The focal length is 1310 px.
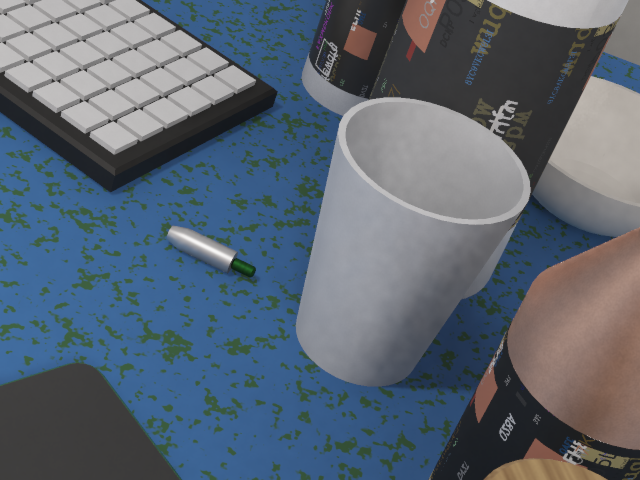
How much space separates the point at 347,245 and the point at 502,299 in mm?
146

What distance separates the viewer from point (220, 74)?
2.253 ft

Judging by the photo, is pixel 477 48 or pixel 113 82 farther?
pixel 113 82

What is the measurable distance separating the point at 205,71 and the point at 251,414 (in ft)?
0.745

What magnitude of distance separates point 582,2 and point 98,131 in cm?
23.5

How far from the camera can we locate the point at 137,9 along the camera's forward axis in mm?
712

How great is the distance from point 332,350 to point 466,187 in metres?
0.090

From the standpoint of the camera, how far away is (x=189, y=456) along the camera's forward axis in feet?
1.655

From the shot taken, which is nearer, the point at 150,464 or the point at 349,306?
the point at 150,464

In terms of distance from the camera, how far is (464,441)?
0.457m

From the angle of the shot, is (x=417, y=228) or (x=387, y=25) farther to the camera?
(x=387, y=25)

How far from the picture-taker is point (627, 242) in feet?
1.341

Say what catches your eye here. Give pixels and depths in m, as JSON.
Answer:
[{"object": "cup", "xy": [395, 246], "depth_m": 0.504}]

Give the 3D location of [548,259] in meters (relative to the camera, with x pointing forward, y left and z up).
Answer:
(0.675, -0.118, -0.010)

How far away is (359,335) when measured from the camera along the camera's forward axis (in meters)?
0.541

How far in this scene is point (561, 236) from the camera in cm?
69.5

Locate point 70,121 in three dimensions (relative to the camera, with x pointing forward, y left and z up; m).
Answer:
(0.621, 0.119, 0.056)

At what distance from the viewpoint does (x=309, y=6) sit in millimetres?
808
